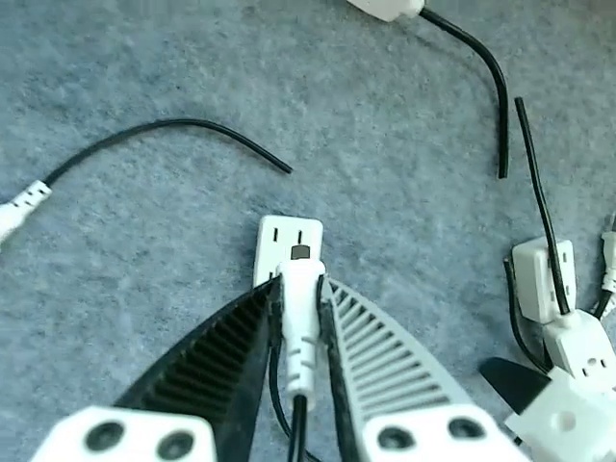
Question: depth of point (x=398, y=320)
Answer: Point (x=398, y=320) has a depth from the camera of 256 millimeters.

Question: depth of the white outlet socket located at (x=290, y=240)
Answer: The white outlet socket located at (x=290, y=240) has a depth from the camera of 215 millimeters.

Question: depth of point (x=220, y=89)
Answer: Point (x=220, y=89) has a depth from the camera of 219 millimeters.

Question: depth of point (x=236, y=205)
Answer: Point (x=236, y=205) has a depth from the camera of 223 millimeters.

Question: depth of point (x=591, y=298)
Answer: Point (x=591, y=298) has a depth from the camera of 302 millimeters.

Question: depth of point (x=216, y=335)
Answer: Point (x=216, y=335) has a depth from the camera of 104 millimeters.

